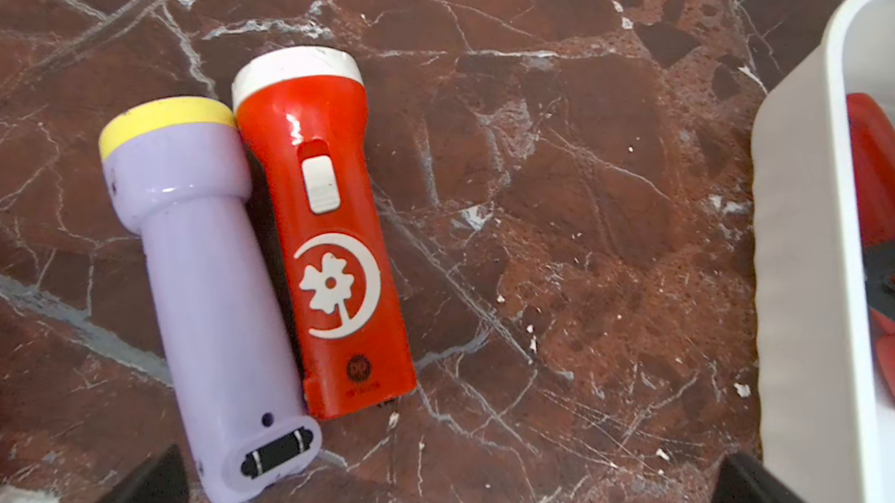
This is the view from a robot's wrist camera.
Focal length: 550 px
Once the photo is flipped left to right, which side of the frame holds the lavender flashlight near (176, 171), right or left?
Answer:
right
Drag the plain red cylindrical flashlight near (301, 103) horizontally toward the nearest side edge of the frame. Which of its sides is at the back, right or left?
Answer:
right
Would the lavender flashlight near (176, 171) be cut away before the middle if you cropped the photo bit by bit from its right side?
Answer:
no
